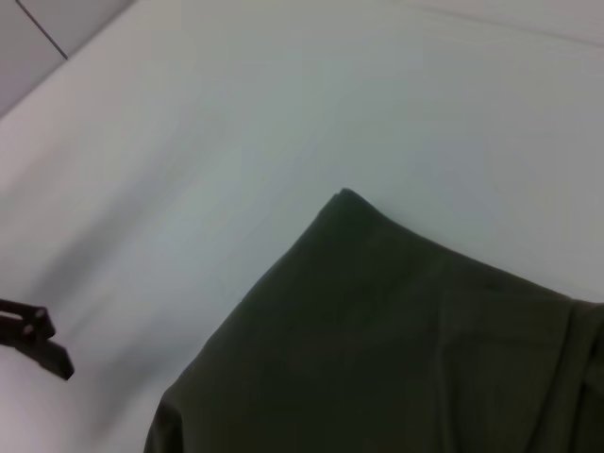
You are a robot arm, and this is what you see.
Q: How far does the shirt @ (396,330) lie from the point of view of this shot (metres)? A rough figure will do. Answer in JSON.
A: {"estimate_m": 0.35}
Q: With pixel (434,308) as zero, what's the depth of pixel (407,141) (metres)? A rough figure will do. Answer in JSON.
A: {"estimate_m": 0.09}
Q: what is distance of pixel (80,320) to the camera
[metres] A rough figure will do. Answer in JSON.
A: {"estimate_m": 0.47}
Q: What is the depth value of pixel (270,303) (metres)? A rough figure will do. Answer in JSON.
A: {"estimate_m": 0.40}
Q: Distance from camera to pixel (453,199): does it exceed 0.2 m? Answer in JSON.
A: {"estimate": true}
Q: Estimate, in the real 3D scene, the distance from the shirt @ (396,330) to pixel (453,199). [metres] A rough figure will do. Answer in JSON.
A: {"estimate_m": 0.10}
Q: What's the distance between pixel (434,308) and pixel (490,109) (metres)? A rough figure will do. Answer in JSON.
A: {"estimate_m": 0.17}
